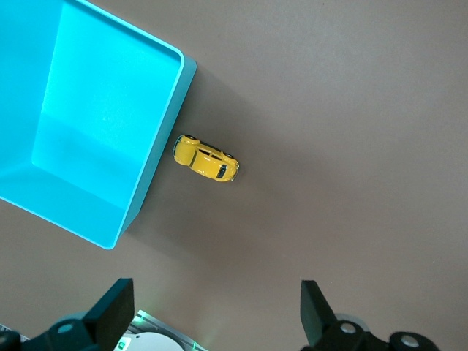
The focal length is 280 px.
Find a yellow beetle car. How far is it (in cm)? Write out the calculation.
Location: (203, 159)
Opposite edges: (175, 145), (236, 174)
Apparent span = sqrt((236 - 175)**2 + (174 - 145)**2) = 68 px
Physical span ~ 11.2 cm
Distance = focal length * physical span / apparent span = 280 * 11.2 / 68 = 46.1 cm
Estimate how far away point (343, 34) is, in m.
0.399
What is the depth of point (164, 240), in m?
0.554
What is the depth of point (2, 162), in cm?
46.3
